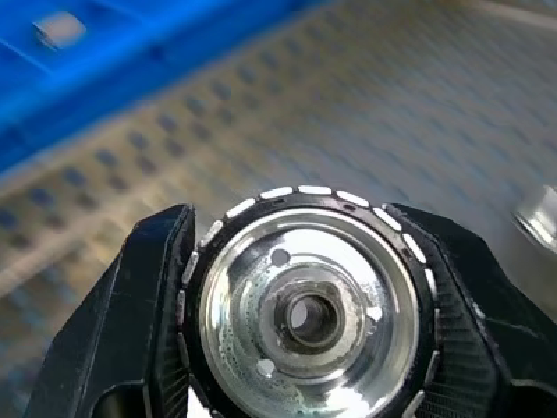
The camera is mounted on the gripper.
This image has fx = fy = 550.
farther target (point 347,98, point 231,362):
point 347,98
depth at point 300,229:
8 cm
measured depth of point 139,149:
22 cm
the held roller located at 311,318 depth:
8 cm
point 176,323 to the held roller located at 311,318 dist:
2 cm
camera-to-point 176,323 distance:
8 cm
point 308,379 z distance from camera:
8 cm
